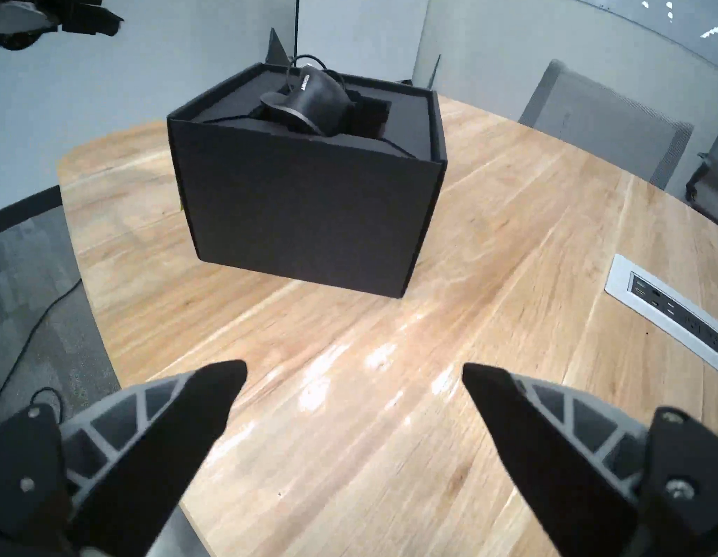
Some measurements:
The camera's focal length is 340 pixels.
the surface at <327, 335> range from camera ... 0.311 m
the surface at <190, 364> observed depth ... 0.270 m
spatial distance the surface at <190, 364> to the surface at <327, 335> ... 0.118 m
